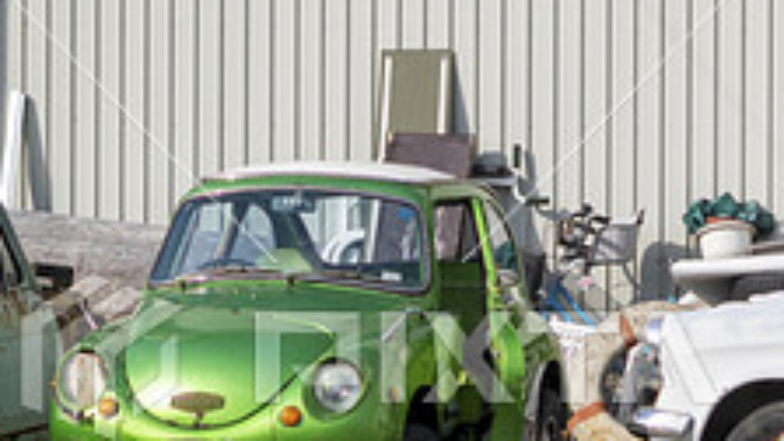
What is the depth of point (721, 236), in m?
18.52
